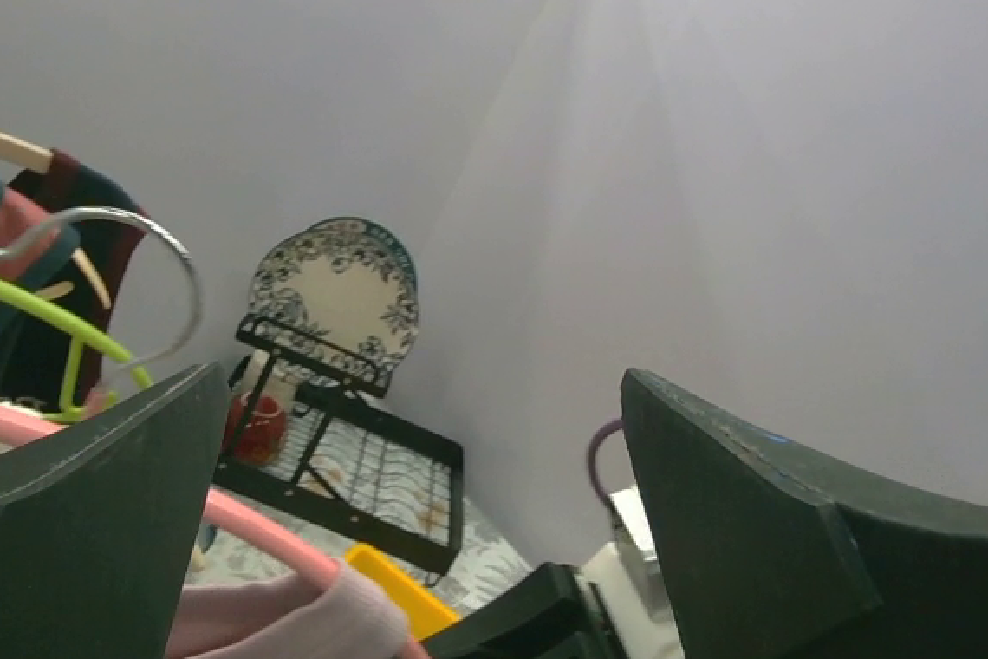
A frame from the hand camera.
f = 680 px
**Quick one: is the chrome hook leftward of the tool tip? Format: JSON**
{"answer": true}

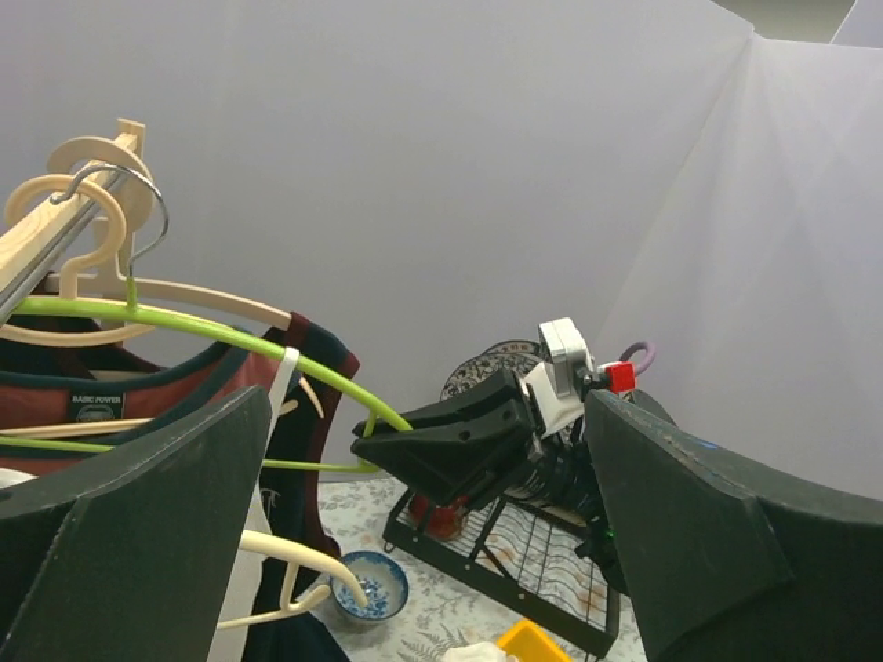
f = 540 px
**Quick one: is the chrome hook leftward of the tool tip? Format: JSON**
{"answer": true}

